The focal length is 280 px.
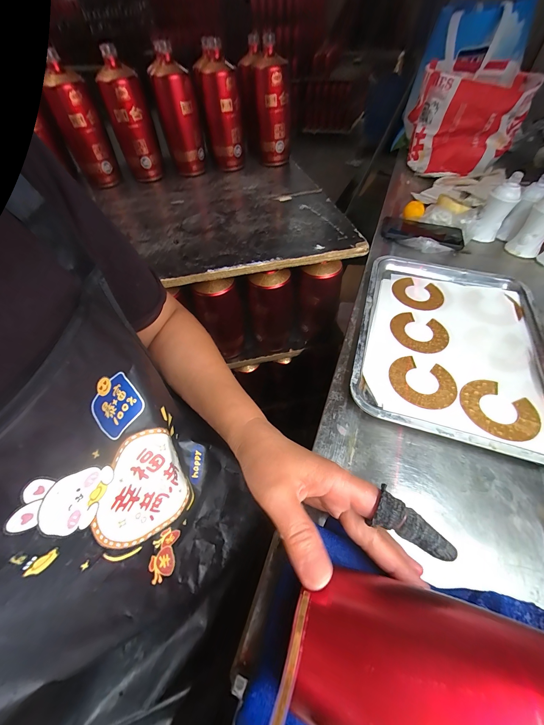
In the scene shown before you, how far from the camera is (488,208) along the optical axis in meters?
0.579

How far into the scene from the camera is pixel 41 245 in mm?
166

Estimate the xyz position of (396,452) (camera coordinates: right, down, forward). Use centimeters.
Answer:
(14.1, 10.2, 31.5)

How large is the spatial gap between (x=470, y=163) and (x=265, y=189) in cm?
67.1

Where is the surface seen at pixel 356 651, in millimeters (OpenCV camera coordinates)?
(47, 159, 153)

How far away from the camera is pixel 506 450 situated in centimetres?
29.7

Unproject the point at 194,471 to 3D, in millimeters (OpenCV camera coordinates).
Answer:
(-74, 105, 265)

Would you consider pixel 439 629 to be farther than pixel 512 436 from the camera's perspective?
No

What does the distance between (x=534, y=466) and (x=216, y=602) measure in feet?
1.242

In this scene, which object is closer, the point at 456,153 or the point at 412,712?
the point at 412,712

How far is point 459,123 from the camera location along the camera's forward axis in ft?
2.309

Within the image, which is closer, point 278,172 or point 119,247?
point 119,247

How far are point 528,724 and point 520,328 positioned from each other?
0.455 m

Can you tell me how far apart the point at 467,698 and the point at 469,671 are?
0.033ft

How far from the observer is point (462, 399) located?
0.352 m

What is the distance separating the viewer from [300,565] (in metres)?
0.168

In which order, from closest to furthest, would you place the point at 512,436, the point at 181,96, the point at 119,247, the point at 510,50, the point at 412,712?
the point at 412,712, the point at 119,247, the point at 512,436, the point at 181,96, the point at 510,50

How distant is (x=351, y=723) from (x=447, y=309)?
479mm

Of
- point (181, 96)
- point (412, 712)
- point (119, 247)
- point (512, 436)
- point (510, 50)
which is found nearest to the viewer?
point (412, 712)

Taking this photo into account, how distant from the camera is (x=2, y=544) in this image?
137mm

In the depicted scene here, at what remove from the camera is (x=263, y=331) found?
1.801 feet

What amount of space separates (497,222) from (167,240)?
0.666 metres

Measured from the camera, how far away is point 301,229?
0.476 meters
